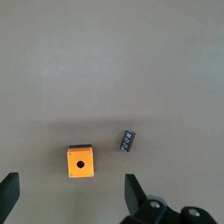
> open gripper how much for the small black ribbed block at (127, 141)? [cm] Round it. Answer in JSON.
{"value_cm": 3}
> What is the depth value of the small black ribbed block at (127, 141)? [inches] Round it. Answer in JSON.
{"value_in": 21}
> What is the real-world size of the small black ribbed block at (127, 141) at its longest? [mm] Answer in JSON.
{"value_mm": 62}
